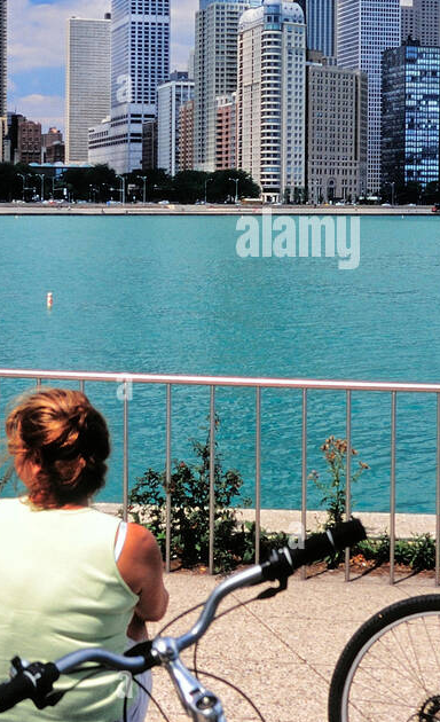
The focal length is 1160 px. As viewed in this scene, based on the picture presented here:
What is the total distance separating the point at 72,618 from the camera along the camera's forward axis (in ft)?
10.2

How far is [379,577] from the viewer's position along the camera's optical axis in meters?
7.27

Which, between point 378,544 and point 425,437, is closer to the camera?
point 378,544

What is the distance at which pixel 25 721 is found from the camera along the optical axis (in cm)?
315

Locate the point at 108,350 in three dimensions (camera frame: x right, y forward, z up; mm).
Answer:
(-4217, 44558, 424)

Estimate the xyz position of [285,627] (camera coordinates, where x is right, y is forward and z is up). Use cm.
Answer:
(34, 602, -136)

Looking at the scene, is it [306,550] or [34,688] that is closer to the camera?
[34,688]

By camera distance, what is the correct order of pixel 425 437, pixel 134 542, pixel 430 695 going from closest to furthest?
pixel 134 542, pixel 430 695, pixel 425 437

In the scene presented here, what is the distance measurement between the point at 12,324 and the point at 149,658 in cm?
5141

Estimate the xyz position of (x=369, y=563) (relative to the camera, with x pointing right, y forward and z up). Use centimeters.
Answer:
(99, 771, -133)

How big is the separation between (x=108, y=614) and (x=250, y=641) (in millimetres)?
2790

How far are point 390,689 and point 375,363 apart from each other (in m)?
38.6

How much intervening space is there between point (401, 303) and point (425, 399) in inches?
1126

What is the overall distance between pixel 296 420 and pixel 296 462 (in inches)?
187

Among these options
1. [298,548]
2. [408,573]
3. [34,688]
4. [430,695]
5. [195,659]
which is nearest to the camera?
[34,688]

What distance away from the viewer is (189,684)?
2146 millimetres

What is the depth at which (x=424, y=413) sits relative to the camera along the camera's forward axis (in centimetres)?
3423

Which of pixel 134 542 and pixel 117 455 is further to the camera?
pixel 117 455

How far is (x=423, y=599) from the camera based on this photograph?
12.3 feet

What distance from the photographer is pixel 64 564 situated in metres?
3.09

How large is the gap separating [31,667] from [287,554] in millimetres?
609

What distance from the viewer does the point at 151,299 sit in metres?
66.9

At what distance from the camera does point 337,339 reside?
49278 mm
